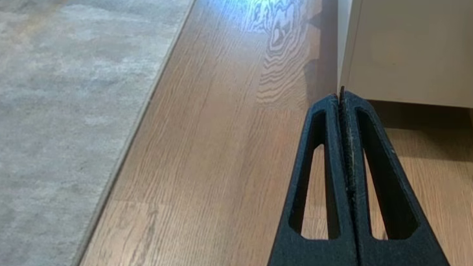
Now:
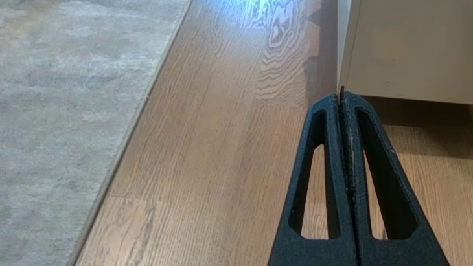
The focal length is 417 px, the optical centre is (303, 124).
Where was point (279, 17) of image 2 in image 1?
[280, 21]
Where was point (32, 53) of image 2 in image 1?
[35, 57]
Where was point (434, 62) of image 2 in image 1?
[433, 66]
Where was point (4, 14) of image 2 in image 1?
[7, 18]
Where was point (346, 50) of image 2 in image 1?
[347, 54]
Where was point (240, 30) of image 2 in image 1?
[241, 33]
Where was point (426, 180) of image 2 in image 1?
[425, 183]
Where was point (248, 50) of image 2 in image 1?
[249, 54]
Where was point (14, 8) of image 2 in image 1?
[17, 12]
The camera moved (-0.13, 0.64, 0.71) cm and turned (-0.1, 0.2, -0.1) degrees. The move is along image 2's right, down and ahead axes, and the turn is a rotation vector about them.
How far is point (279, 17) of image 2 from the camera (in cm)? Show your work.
Same point in image 1: (280, 21)
Lens distortion: small
With the camera's turn undone = (280, 21) rotated by (0.1, -0.2, 0.1) degrees = (279, 20)
Parallax in y = 20 - 17 = 3 px, too small to triangulate
Estimated depth ~ 129.2 cm
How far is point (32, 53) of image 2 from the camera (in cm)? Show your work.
Same point in image 1: (35, 57)
Lens distortion: small
With the camera's turn undone = (35, 57) rotated by (0.1, -0.2, 0.1) degrees = (33, 56)
Parallax in y = 56 - 53 = 3 px, too small to triangulate
Estimated depth ~ 111.9 cm
